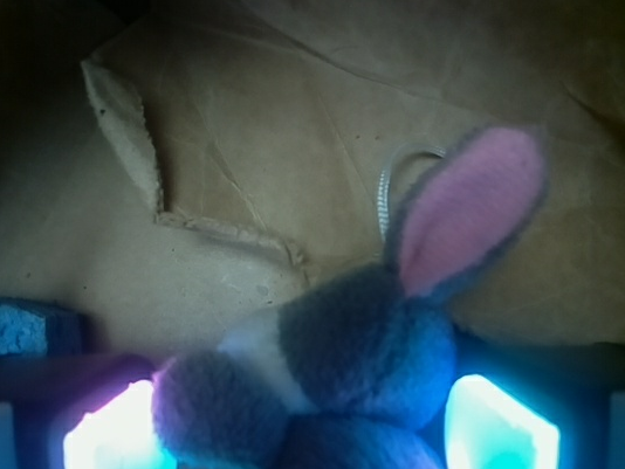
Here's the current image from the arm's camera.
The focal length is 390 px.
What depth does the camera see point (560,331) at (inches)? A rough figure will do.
3 inches.
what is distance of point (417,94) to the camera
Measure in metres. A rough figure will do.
0.09 metres.
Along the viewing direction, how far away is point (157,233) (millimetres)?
81 millimetres.
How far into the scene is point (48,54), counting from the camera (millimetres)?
83 millimetres.
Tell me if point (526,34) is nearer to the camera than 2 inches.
Nope.
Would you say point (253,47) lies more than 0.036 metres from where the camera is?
Yep.
